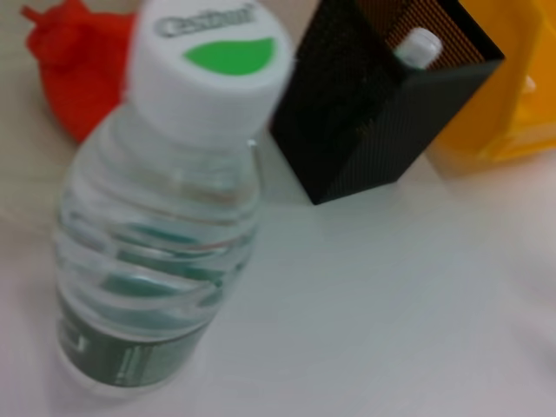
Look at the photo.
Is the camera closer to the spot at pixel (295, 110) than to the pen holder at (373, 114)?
no
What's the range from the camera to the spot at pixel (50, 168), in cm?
approximately 28.2 cm
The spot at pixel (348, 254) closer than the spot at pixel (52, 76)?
no
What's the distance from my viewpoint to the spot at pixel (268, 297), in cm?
approximately 28.1 cm
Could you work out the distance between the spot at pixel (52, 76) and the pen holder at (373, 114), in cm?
approximately 16.2 cm
